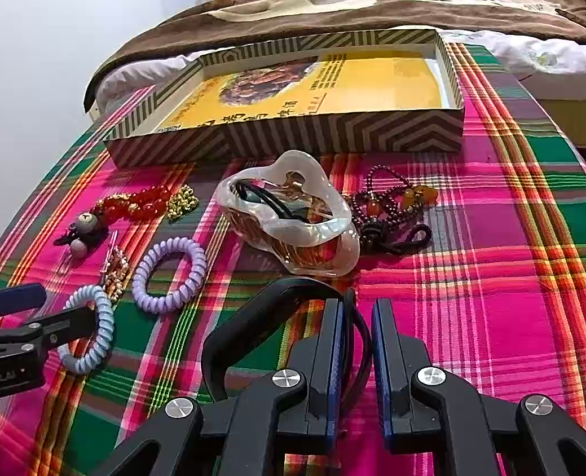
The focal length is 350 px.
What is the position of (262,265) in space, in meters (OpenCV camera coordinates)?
(-0.017, 0.015, 0.192)

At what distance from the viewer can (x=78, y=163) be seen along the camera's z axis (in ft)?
1.223

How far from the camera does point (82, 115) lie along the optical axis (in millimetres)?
1369

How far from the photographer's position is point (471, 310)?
14.2 cm

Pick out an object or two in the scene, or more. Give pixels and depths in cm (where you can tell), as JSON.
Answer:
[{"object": "black bangle", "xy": [255, 318]}, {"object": "plaid tablecloth", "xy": [525, 239], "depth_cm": 15.8}, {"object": "brown blanket", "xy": [385, 2]}]

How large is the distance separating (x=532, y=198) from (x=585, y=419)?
0.452ft

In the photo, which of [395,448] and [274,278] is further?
[274,278]

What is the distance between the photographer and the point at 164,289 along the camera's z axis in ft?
0.645

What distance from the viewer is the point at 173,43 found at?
78.9 cm

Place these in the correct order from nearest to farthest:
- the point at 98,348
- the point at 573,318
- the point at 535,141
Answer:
the point at 573,318 < the point at 98,348 < the point at 535,141

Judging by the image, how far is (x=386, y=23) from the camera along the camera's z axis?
2.136 ft

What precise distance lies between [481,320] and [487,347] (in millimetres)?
14

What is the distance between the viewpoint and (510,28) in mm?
580

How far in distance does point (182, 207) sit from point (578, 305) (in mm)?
253

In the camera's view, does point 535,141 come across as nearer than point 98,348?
No

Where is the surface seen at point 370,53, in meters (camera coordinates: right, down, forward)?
(0.089, -0.228, 0.378)

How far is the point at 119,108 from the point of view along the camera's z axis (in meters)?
0.483

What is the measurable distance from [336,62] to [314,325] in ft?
1.128
